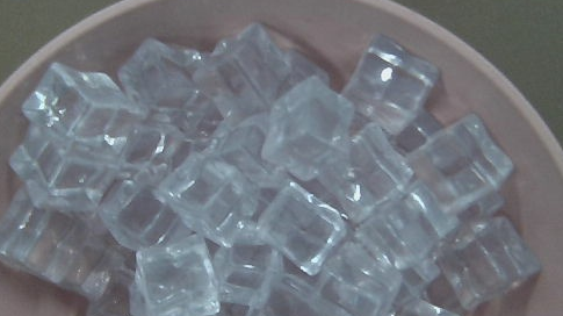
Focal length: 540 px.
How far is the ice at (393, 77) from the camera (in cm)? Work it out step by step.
Physical span ≈ 2.4 cm
Opposite edges: (368, 118), (409, 53)
Apparent span = √((409 - 368)² + (118 - 53)²) = 77 px
Depth = focal length · physical span / apparent span = 540 · 2.4 / 77 = 16.8 cm
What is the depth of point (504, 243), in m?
0.18
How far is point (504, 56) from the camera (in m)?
0.25
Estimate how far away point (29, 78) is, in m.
0.16
